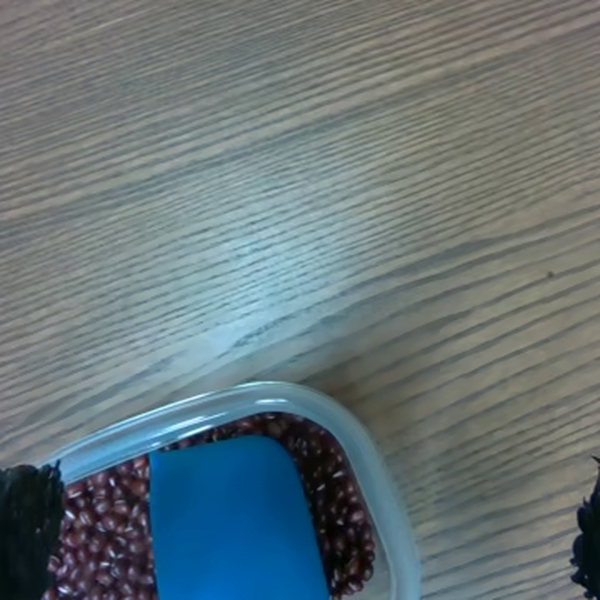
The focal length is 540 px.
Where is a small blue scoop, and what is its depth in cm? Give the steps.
Position in the image: (235, 542)
Opposite edges: (151, 532), (309, 515)
Size in pixels = √((309 − 151)² + (532 − 515)²) = 159 px
True size ≈ 4.9 cm
Depth = focal length × true size / size in pixels = 540 × 4.9 / 159 = 16.6 cm
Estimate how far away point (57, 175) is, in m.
0.271
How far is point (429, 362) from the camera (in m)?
0.269
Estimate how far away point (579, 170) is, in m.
0.278
